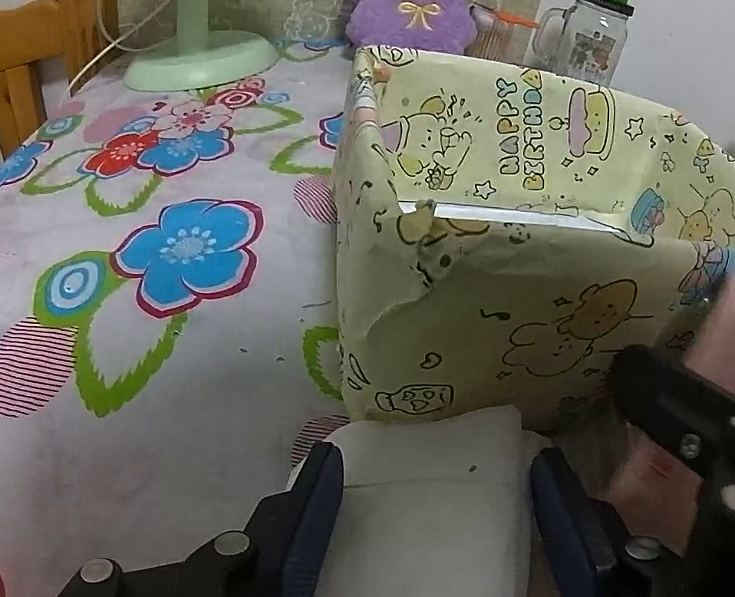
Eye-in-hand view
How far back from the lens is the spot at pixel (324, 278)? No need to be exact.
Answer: 23 cm
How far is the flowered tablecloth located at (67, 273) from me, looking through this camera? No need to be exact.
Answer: 22 cm
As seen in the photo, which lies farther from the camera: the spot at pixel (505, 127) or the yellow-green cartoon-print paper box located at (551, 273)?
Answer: The spot at pixel (505, 127)
